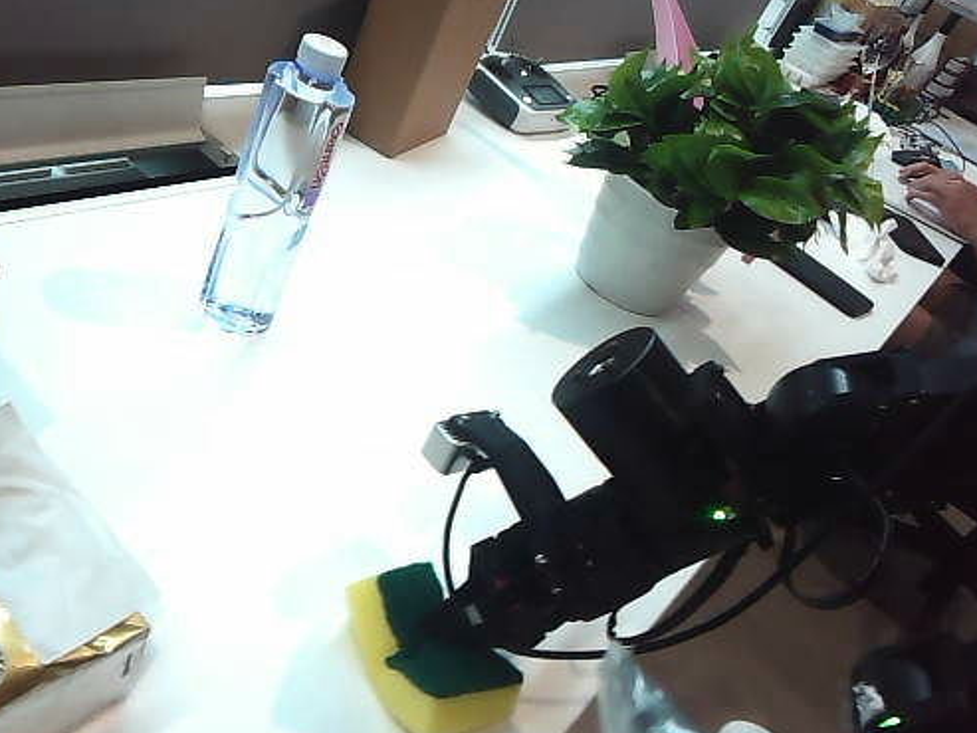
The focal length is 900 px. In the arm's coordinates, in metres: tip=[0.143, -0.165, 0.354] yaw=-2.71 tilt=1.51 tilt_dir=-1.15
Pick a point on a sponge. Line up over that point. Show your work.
Sponge: pixel (434, 664)
Spot straight below the gripper: below the image
Offset right in the image ≈ 0.129 m
Offset up in the image ≈ 0.258 m
Image right, in the arm's axes = (cos(yaw), sin(yaw)) = (cos(-2.71), sin(-2.71)) = (-0.908, -0.418)
Image up, in the arm's axes = (-sin(yaw), cos(yaw)) = (0.418, -0.908)
Move = offset right × image right + offset up × image up = 0.129 × (-0.908, -0.418) + 0.258 × (0.418, -0.908) = (-0.009, -0.288) m
Target = tip + move = (0.143, -0.165) + (-0.009, -0.288) = (0.134, -0.453) m
Distance to move = √((-0.009)² + (-0.288)²) = 0.288 m
Lined up already (within 0.02 m)? 0.288 ≥ 0.02, so no
